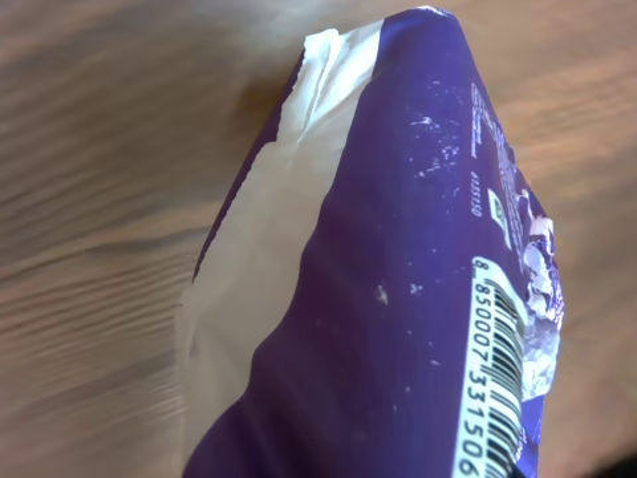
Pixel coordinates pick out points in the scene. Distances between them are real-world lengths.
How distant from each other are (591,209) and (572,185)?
0.081ft

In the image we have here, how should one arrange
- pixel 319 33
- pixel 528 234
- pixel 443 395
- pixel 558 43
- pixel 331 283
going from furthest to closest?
pixel 558 43
pixel 319 33
pixel 528 234
pixel 331 283
pixel 443 395

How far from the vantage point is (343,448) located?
0.07 metres

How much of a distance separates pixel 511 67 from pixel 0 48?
0.22 meters

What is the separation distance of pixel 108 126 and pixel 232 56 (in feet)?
0.19

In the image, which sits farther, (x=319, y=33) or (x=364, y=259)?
(x=319, y=33)

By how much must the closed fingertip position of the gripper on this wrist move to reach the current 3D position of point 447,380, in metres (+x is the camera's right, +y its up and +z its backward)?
(0.013, 0.010, 0.023)

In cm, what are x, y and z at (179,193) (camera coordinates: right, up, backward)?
(-6.2, 2.1, -20.2)

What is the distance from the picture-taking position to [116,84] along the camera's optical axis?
0.18 m

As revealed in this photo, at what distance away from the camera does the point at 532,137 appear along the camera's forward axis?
0.23 m

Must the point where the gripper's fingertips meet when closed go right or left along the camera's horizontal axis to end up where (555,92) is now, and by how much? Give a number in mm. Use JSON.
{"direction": "right", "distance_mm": 117}

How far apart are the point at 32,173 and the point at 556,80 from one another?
0.25 m

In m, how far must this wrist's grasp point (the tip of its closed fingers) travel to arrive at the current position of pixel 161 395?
0.18

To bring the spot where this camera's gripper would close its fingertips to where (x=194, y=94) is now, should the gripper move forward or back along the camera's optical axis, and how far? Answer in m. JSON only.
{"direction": "forward", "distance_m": 0.093}

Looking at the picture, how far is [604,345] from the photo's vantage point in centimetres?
30.7

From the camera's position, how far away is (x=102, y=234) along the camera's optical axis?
204 millimetres

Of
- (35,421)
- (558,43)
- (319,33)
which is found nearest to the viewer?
(319,33)

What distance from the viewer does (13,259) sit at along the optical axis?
7.90 inches

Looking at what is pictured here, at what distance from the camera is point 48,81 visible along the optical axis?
176 mm

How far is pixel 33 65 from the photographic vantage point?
0.17 metres

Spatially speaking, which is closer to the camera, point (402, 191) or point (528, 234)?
point (402, 191)

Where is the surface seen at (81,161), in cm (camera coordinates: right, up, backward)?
(-9.8, 3.2, -19.0)

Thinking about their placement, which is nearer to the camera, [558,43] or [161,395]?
[558,43]

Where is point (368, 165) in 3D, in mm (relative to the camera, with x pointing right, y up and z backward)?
(12, 18, -104)

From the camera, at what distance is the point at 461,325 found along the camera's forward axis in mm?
78

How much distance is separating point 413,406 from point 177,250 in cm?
16.8

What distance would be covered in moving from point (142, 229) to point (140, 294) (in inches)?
1.35
